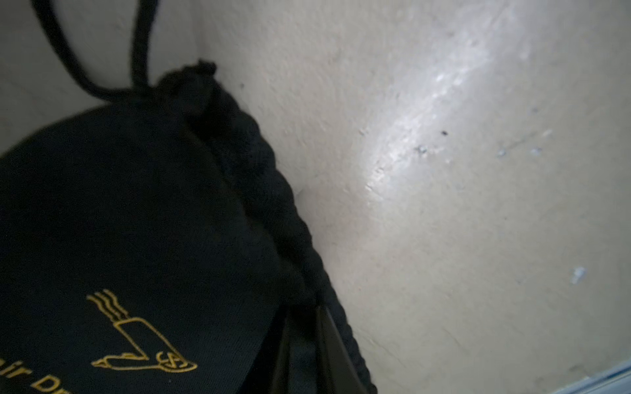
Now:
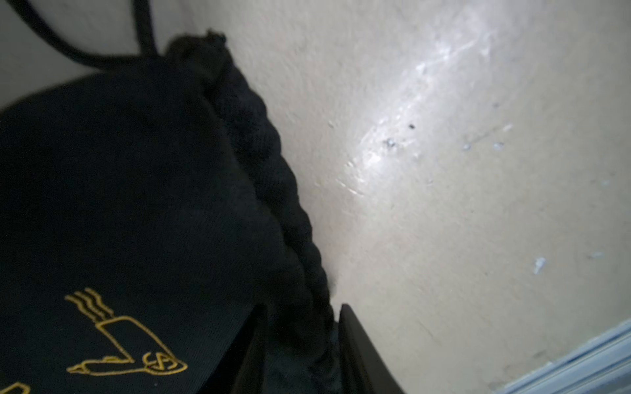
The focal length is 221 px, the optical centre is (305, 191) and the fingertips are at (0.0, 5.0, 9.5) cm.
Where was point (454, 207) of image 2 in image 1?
[486, 214]
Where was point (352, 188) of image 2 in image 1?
[380, 195]
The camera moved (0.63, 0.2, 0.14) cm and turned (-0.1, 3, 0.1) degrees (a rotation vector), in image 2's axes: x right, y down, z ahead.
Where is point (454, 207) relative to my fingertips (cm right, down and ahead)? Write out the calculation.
In image 1: (486, 214)
Lens distortion: small
With the camera's turn undone = (486, 214) rotated by (0.1, -3, -0.1) degrees = (467, 212)
Disparity in x = 467 - 454 = 13 px
Pixels from centre = 467 - 305 = 162 px
Depth = (focal length * move right - pixels from centre * move ahead) / disparity = (221 * 0.63 - 162 * 0.14) / 13 = (139.23 - 22.68) / 13 = 116.55 / 13 = 9.0 cm
Right of the camera = (x - centre x) * depth / focal length = (454 - 305) * 9.0 / 221 = 6.1 cm
Down from the camera = (y - centre y) * depth / focal length = (207 - 191) * 9.0 / 221 = 0.7 cm
Offset = (right, down, depth) - fingertips = (6.1, 0.7, 9.0) - (0.0, 5.0, 9.5) = (6.1, -4.3, -0.5) cm
Between the fingers? no
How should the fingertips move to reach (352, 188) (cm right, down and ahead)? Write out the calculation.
In image 1: (380, 195)
Lens distortion: small
With the camera's turn undone = (380, 195) rotated by (0.1, -3, -0.1) degrees = (367, 194)
Disparity in x = 367 - 352 = 15 px
Pixels from centre = 367 - 305 = 62 px
Depth = (focal length * move right - pixels from centre * move ahead) / disparity = (221 * 0.63 - 62 * 0.14) / 15 = (139.23 - 8.68) / 15 = 130.55 / 15 = 8.7 cm
Right of the camera = (x - centre x) * depth / focal length = (352 - 305) * 8.7 / 221 = 1.9 cm
Down from the camera = (y - centre y) * depth / focal length = (188 - 191) * 8.7 / 221 = -0.1 cm
Offset = (right, down, depth) - fingertips = (1.9, -0.1, 8.7) - (0.0, 5.0, 9.5) = (1.9, -5.1, -0.8) cm
Between the fingers? no
